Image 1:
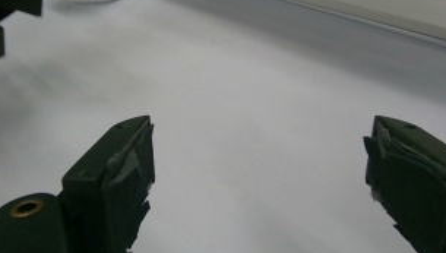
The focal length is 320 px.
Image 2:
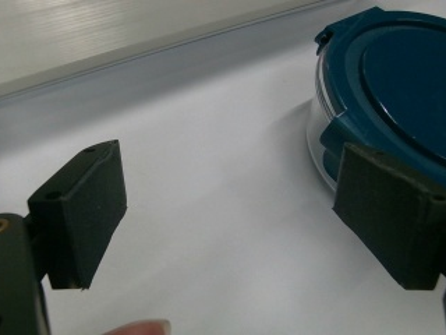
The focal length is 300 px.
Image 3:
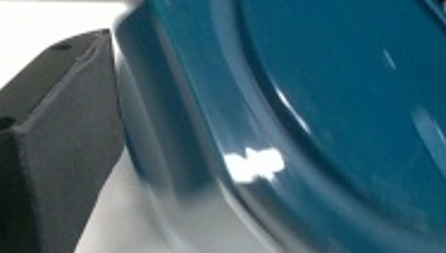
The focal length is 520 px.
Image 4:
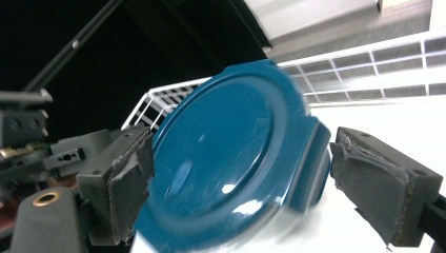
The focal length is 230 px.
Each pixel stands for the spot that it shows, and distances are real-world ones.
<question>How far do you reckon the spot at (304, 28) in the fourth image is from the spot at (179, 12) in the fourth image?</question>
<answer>80.9 cm</answer>
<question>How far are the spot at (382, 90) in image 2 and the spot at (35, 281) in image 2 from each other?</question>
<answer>16.4 cm</answer>
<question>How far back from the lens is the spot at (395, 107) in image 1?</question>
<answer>19.6 cm</answer>
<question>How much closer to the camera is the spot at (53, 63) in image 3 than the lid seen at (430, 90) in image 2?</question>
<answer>6.8 cm</answer>
